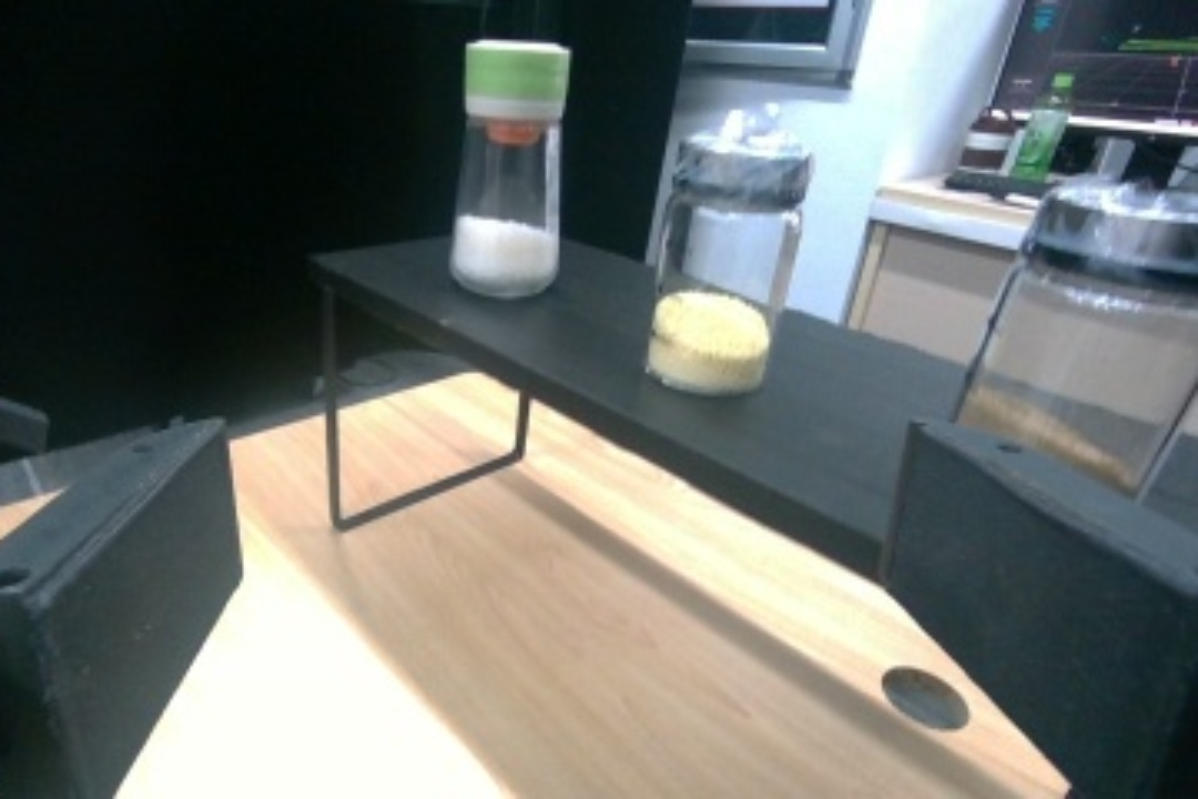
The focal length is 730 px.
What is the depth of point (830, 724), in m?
0.46
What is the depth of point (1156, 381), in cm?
20.9
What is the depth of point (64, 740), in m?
0.06
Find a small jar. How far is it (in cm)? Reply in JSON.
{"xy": [517, 71], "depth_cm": 37.1}
